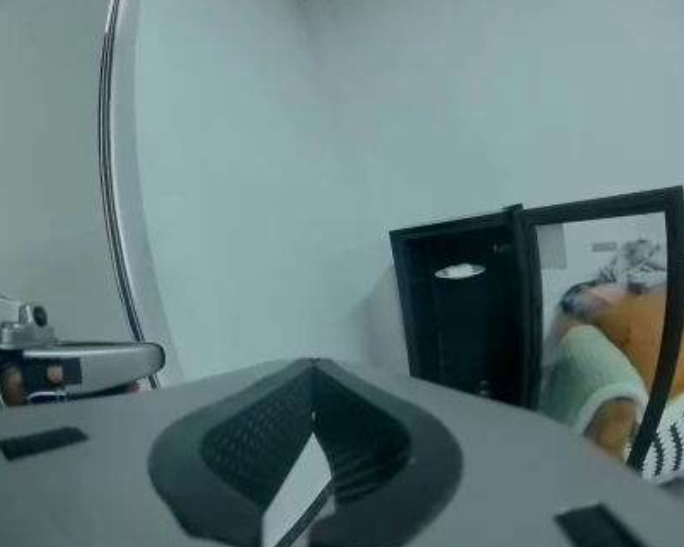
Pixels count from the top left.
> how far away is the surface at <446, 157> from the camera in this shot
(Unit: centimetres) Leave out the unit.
106
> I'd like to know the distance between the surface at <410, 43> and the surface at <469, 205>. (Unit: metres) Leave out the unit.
0.86
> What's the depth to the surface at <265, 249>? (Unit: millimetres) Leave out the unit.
776
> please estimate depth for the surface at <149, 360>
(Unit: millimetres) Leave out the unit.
169
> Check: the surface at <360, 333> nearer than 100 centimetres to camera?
No.
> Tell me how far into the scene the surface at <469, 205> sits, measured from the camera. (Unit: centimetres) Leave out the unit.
108
